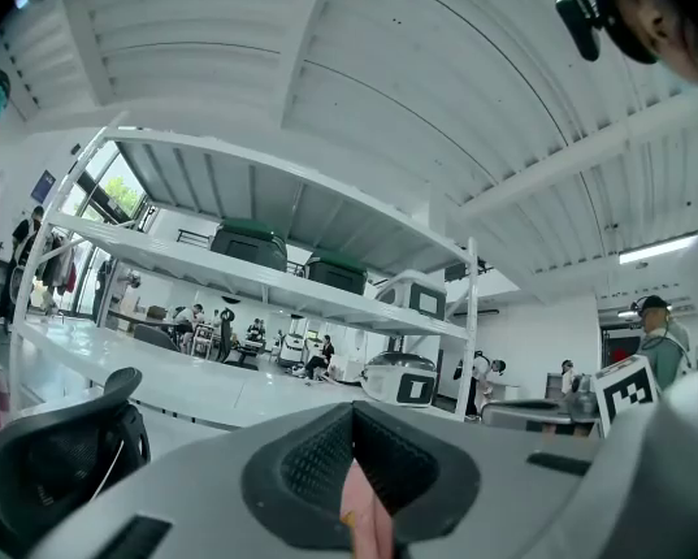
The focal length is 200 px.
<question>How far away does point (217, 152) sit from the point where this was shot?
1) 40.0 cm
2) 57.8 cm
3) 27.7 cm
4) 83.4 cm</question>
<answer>2</answer>
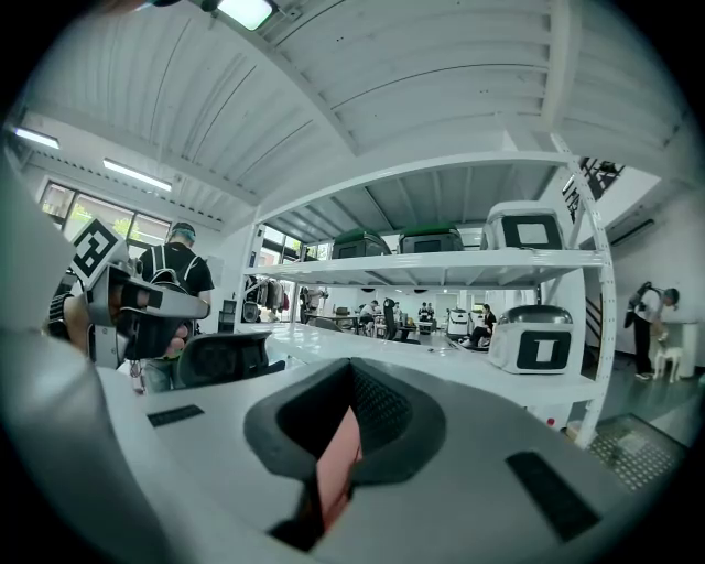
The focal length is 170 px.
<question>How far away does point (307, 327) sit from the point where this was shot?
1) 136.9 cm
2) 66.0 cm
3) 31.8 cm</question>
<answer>1</answer>
